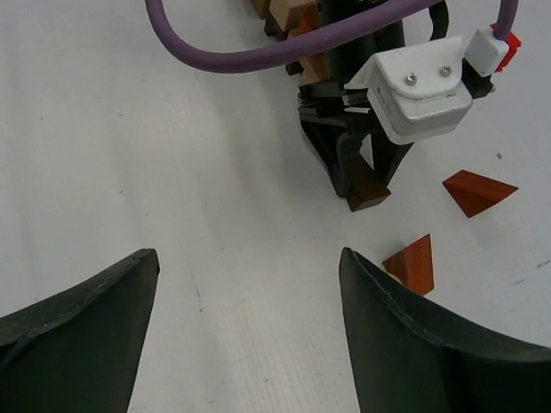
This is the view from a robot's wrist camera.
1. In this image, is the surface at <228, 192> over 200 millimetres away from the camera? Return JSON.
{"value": true}
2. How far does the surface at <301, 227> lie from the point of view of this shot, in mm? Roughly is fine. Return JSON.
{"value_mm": 373}
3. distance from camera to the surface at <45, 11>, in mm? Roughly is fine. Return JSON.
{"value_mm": 403}
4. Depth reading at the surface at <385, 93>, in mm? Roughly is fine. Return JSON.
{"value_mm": 235}
